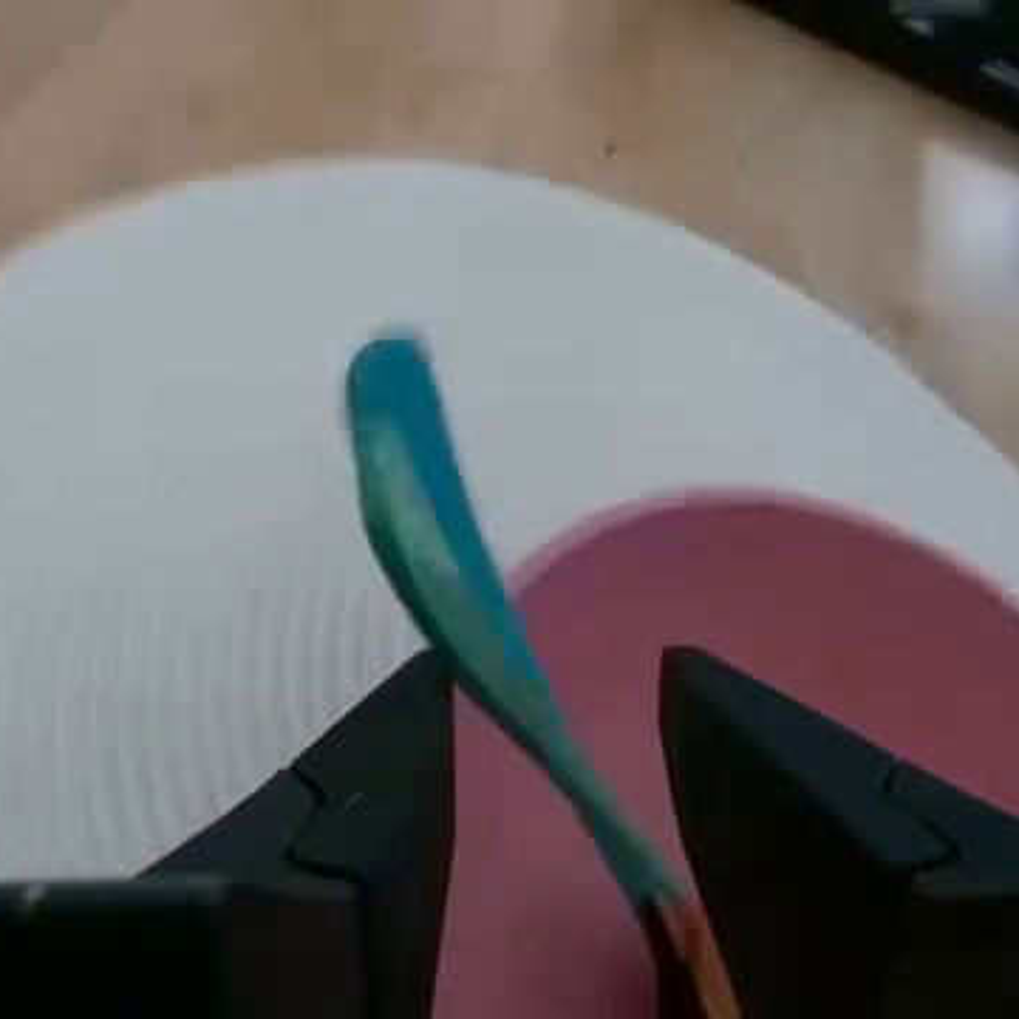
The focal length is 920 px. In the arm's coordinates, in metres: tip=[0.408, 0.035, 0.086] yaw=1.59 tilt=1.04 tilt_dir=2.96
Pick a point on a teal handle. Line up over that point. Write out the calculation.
Teal handle: pixel (437, 570)
Going straight down, the gripper lands at: (375, 881)
Gap right in the image ≈ -0.017 m (as if seen from straight overhead; perspective puts the point's pixel right of the landing spot)
Gap up in the image ≈ 0.004 m
Image right, in the arm's axes = (cos(yaw), sin(yaw)) = (cos(1.59), sin(1.59)) = (-0.019, 1.000)
Image up, in the arm's axes = (-sin(yaw), cos(yaw)) = (-1.000, -0.019)
Move = gap right × image right + gap up × image up = -0.017 × (-0.019, 1.000) + 0.004 × (-1.000, -0.019) = (-0.004, -0.017) m
Target = tip + move = (0.408, 0.035) + (-0.004, -0.017) = (0.404, 0.018) m
Distance to move = √((-0.004)² + (-0.017)²) = 0.017 m
Lined up already (within 0.02 m)? 0.017 < 0.02, so yes
